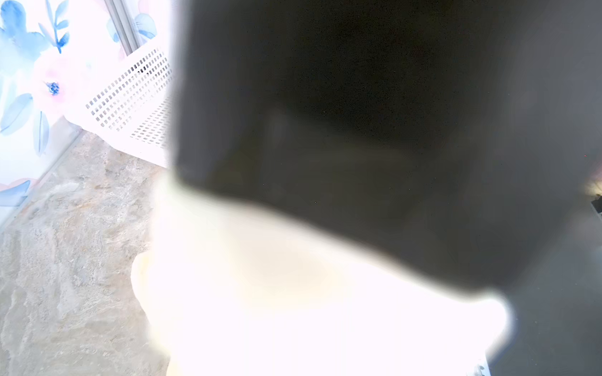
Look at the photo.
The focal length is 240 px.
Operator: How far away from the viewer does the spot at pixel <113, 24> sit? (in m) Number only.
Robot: 0.583
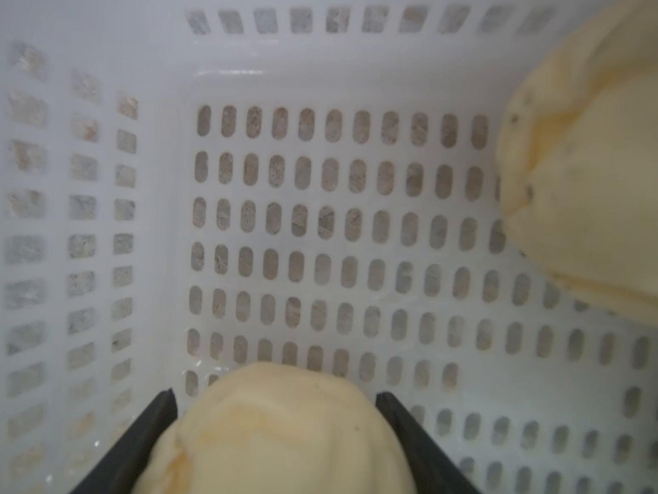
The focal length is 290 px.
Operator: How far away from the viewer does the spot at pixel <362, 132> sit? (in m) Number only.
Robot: 0.105
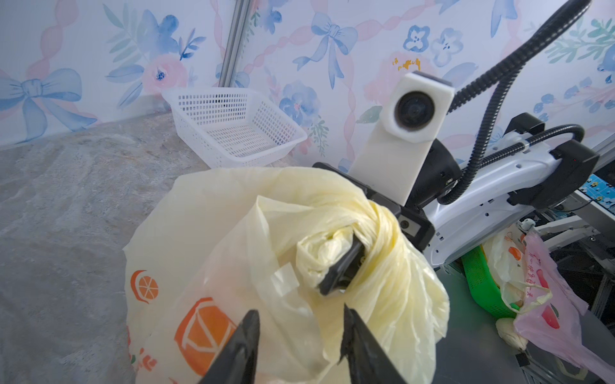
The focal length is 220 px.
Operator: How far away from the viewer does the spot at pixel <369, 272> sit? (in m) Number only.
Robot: 0.107
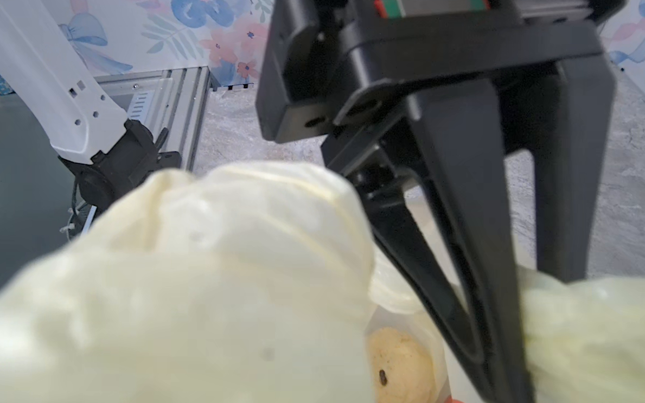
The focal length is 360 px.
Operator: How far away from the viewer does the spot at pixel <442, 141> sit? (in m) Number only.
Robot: 0.071
